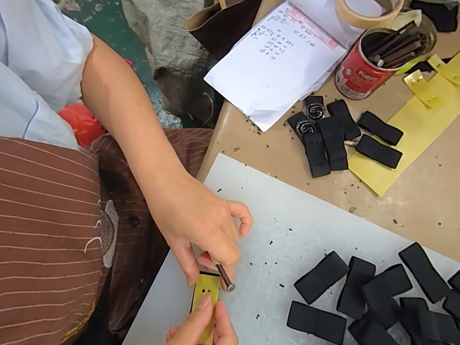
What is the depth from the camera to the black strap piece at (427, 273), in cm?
25.8
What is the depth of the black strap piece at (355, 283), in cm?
25.0
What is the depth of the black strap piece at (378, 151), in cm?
32.5
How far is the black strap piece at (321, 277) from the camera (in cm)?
25.3
